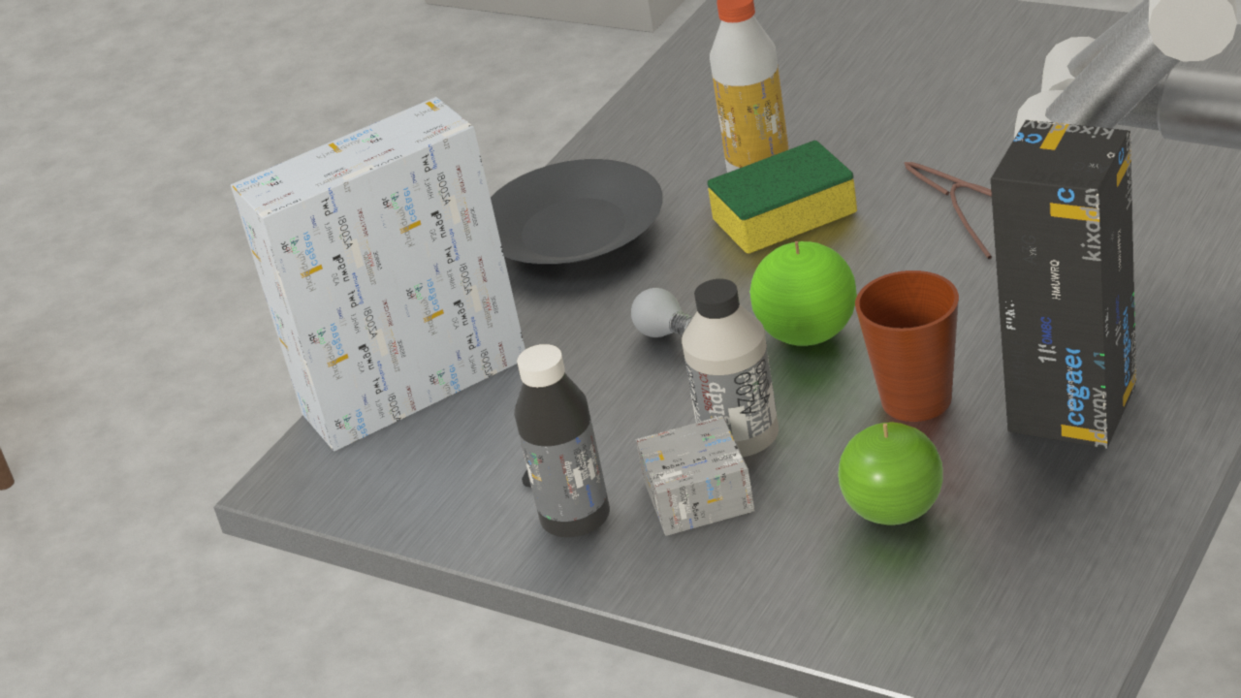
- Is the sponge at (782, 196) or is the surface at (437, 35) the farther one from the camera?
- the surface at (437, 35)
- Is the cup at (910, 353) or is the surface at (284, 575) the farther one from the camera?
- the surface at (284, 575)
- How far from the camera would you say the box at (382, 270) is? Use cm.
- 158 centimetres
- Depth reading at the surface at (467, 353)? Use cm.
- 166 centimetres
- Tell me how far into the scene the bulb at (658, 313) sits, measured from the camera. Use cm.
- 166 centimetres
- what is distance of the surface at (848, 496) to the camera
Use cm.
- 145 centimetres
